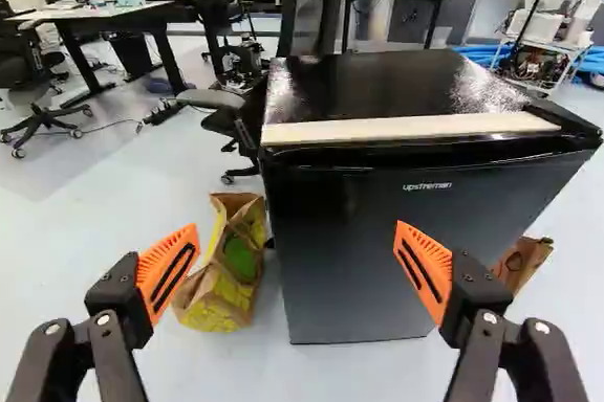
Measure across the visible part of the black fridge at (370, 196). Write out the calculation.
Physical size ≈ 44.7 cm
Edges: (267, 201), (561, 188)
Apparent size = √((561 - 267)² + (201 - 188)²) = 294 px
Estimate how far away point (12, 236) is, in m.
1.229
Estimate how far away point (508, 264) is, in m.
0.783
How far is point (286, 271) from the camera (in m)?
0.508
